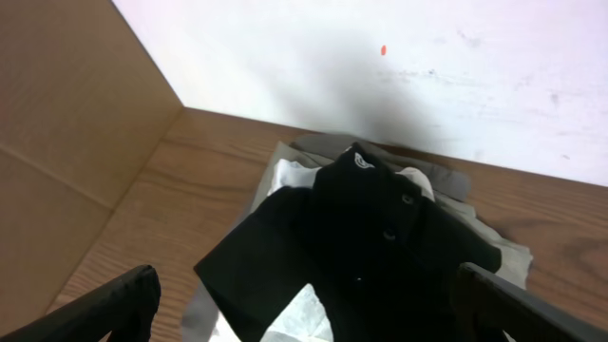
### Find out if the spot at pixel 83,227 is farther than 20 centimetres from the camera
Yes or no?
Yes

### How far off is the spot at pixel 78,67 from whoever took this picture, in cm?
36.5

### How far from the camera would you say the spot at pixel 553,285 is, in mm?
345

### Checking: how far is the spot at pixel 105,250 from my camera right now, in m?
0.421

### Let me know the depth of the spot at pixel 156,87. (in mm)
483

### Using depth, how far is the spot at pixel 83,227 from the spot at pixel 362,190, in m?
0.376

